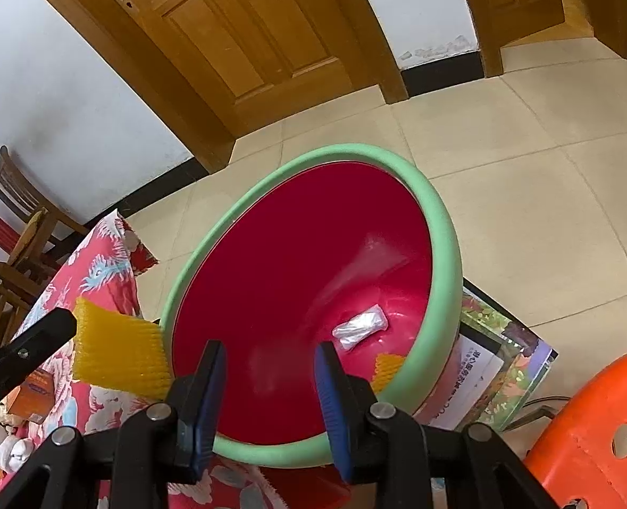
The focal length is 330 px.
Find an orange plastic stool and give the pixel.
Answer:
(615,451)

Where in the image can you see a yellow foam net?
[389, 369]

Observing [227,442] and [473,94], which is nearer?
[227,442]

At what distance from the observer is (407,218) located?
0.26m

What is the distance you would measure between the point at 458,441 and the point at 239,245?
0.29 meters

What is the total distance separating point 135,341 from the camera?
21.5cm

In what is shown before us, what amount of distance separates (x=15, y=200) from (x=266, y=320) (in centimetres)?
210.5

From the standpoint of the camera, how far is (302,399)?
14.21 inches

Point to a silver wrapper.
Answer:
[360, 328]

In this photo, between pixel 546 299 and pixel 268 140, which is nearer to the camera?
pixel 546 299

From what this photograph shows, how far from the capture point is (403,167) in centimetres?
20.2

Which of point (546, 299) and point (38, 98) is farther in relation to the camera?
point (38, 98)

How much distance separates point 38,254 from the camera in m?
1.31

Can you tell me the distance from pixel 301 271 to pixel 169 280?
1.01 meters

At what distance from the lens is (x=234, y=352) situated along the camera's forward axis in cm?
32.5

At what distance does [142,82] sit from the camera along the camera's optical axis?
3.543 ft

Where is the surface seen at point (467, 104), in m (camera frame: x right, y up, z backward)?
(0.583, 0.547, -1.021)

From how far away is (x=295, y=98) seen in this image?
140.5cm

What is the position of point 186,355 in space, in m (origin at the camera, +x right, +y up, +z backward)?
(-0.109, -0.088, -0.260)

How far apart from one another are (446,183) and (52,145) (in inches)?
72.32
